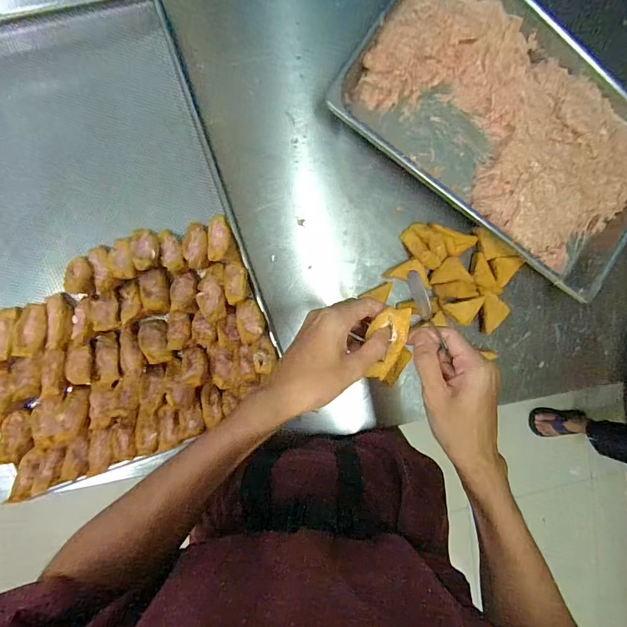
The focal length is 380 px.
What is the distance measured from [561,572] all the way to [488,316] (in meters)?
2.298

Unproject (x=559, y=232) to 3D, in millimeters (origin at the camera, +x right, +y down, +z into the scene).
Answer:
(419, -137, 620)

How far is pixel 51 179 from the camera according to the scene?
64.0 cm

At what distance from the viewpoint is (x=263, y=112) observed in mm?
1498

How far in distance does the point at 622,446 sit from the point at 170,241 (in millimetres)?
2420

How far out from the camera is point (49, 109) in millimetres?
632

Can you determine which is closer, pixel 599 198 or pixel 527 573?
pixel 527 573

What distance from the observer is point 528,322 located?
0.673m

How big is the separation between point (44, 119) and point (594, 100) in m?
0.878

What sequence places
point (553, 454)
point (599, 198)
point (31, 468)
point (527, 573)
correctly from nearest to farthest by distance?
point (527, 573) < point (31, 468) < point (599, 198) < point (553, 454)

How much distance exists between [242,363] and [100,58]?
49.7 centimetres

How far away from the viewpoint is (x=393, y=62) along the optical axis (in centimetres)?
58.5

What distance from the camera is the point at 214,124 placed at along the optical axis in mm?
1498

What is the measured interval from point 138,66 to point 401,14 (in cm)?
39.9

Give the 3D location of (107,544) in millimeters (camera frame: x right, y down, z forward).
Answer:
(-163, 185, 307)

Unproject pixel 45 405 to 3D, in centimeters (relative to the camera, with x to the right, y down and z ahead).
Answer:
(-39.8, 14.1, 60.3)

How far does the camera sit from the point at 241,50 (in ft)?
4.893

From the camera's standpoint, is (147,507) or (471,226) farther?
(471,226)

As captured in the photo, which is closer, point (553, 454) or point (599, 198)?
point (599, 198)

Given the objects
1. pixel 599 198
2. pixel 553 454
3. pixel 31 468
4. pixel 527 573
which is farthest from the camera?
pixel 553 454

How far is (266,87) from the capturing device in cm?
151.9

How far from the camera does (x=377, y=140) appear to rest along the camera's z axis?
0.571 metres

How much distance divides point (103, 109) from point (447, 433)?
26.92 inches
